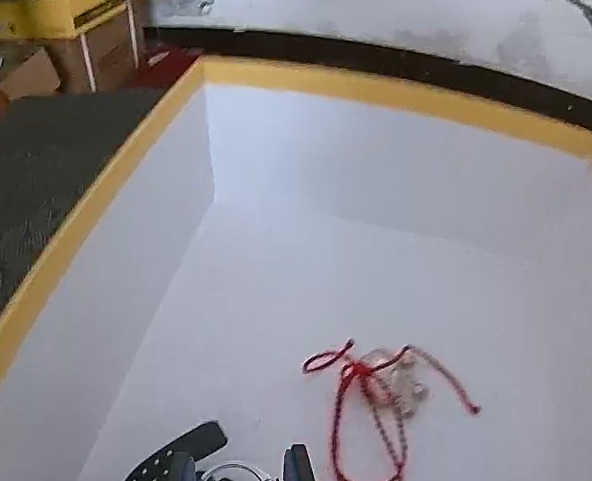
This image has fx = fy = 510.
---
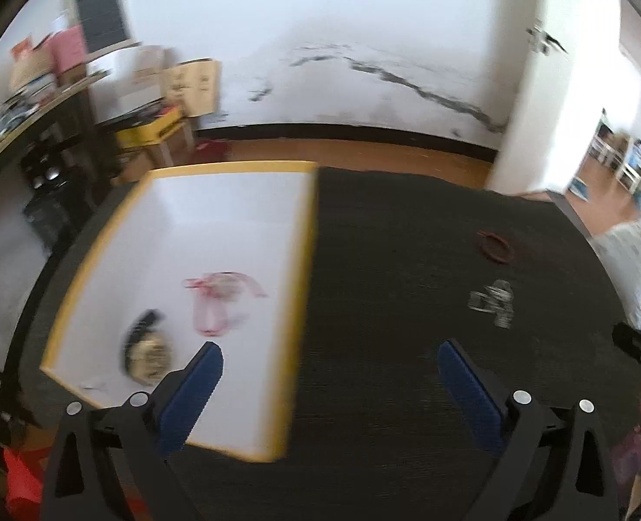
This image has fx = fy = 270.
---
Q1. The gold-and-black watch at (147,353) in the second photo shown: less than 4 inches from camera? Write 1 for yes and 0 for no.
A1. 0

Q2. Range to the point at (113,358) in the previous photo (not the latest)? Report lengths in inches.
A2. That's 9.2 inches.

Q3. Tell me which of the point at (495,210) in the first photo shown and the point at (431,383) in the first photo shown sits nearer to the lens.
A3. The point at (431,383) in the first photo shown is closer to the camera.

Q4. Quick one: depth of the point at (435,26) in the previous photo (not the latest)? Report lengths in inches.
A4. Somewhere near 56.4 inches.

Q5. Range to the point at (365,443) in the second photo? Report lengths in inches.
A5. 8.3 inches, roughly.

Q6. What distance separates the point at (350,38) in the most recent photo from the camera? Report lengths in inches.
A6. Depth: 41.5 inches.

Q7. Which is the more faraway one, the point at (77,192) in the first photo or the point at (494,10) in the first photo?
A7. The point at (494,10) in the first photo sits farther back.

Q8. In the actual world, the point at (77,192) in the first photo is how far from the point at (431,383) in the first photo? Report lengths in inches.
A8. My estimate is 11.2 inches.

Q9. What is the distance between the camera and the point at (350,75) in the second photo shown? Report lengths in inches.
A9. Somewhere near 48.4 inches.

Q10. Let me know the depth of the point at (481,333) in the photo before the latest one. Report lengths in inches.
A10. 11.2 inches.

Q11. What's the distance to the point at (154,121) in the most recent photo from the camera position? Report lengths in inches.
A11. Around 37.0 inches.

